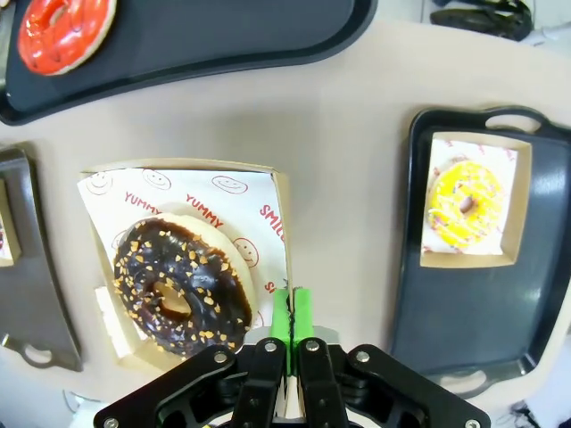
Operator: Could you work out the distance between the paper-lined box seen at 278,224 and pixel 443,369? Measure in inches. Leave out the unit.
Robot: 16.6
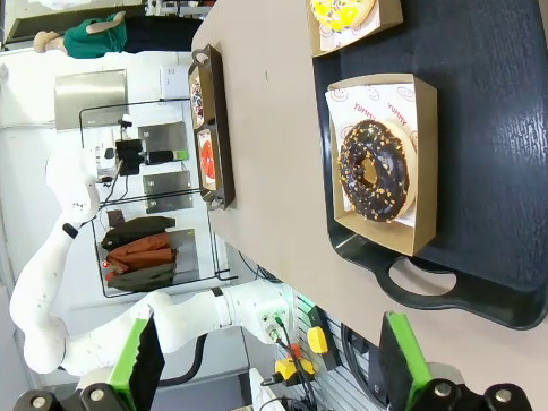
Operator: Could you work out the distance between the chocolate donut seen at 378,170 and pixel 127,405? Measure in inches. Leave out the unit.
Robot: 11.8
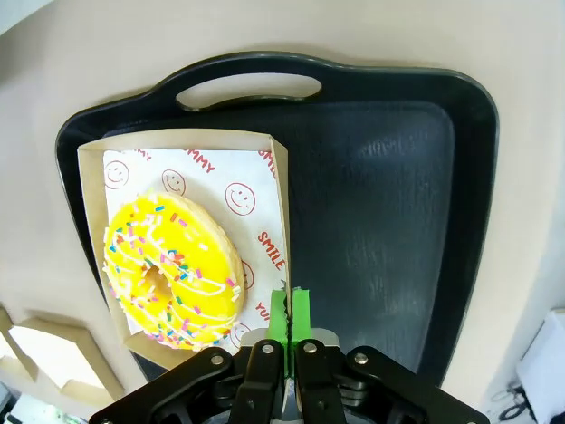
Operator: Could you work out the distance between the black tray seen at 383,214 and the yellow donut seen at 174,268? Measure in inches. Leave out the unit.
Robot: 5.2
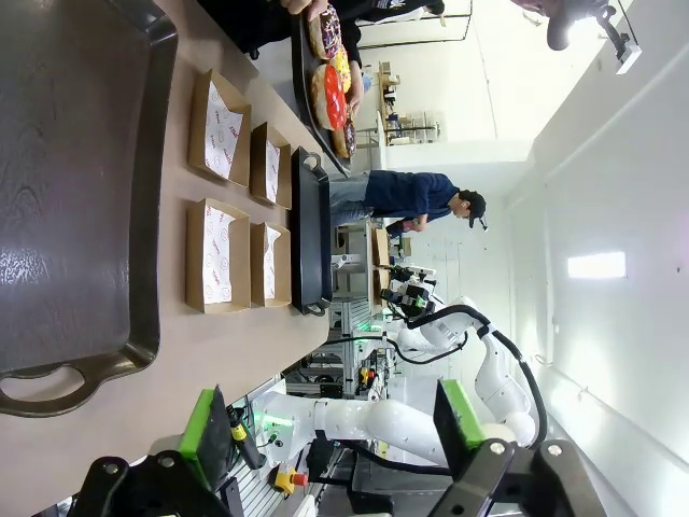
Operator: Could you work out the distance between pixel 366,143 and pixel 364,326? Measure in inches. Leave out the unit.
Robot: 100.4
